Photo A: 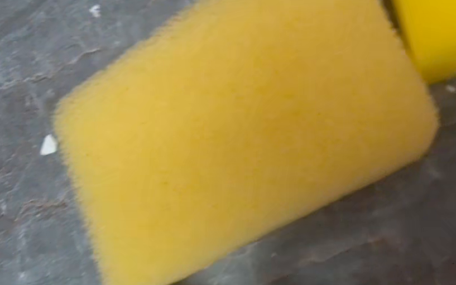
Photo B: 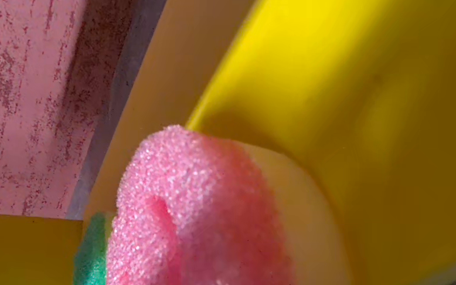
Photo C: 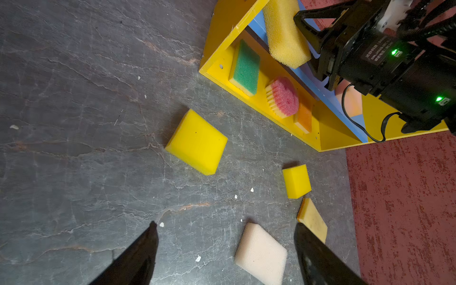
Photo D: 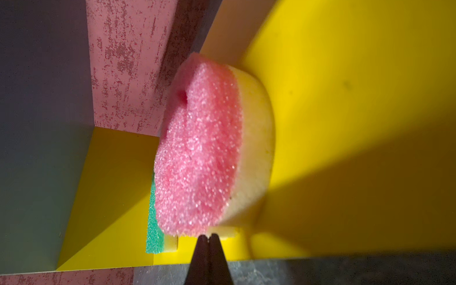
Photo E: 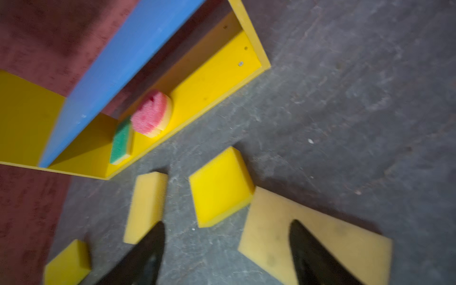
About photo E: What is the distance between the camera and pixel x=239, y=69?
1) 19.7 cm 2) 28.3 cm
2
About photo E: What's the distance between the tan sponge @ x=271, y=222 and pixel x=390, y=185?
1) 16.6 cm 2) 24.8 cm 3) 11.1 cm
3
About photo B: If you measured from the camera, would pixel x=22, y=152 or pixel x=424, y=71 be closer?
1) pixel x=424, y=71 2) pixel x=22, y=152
1
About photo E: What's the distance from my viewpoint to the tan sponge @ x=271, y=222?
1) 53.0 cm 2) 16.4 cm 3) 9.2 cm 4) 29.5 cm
2
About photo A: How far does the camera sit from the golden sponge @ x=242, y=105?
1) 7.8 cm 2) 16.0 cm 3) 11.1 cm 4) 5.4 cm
3
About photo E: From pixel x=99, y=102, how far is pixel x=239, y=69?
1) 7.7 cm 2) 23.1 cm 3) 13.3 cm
2
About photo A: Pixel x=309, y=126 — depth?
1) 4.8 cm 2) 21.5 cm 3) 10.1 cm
3
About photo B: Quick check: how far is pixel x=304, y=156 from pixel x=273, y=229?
3.1 cm
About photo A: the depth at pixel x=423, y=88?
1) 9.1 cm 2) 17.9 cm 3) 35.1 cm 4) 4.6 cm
1
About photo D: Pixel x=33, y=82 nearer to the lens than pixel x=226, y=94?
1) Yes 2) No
2
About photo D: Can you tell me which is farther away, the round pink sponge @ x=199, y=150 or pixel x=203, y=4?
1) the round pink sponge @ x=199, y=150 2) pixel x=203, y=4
2
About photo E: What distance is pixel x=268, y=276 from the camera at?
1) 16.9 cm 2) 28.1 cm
1
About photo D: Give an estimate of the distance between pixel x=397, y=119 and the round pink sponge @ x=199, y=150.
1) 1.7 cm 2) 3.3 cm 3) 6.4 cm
3
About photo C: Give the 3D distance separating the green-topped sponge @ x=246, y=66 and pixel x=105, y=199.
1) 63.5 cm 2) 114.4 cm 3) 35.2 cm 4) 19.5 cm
3
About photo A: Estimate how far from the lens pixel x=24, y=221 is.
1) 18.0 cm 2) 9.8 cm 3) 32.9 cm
1
